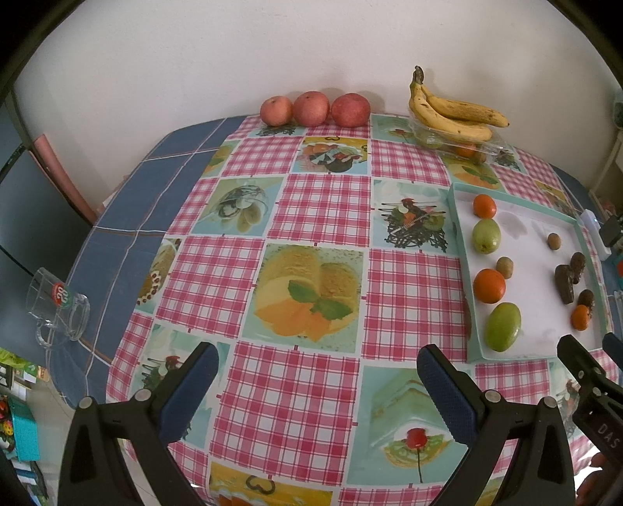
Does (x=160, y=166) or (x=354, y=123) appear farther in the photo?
(x=160, y=166)

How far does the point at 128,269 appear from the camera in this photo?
289mm

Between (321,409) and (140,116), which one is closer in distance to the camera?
(321,409)

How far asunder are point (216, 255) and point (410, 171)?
0.993 ft

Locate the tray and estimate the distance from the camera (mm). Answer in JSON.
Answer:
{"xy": [463, 249], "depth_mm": 229}

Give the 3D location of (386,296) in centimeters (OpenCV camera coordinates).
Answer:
(7.4, 2.3, 24.0)

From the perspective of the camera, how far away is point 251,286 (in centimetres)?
25.8

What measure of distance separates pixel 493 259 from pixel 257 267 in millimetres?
293

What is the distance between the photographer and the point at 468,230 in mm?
265

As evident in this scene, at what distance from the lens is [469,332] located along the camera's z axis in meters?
0.20

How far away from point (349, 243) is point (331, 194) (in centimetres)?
8.7

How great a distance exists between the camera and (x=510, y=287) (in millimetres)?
221

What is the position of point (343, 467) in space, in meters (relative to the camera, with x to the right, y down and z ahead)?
(0.024, 0.168, 0.156)

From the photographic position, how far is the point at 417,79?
0.941 ft

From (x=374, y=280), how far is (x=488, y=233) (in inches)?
5.84

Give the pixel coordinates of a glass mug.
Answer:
(58,308)

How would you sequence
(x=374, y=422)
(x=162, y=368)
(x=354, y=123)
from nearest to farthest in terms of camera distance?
(x=374, y=422), (x=162, y=368), (x=354, y=123)

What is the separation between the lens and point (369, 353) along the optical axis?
21.3cm

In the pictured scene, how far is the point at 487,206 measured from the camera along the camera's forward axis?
0.819 ft
